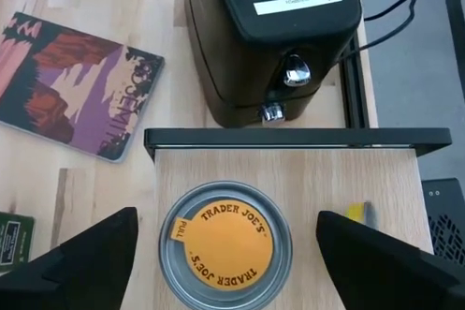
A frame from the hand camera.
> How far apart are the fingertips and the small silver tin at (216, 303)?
2.8 centimeters
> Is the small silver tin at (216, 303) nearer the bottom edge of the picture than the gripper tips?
yes
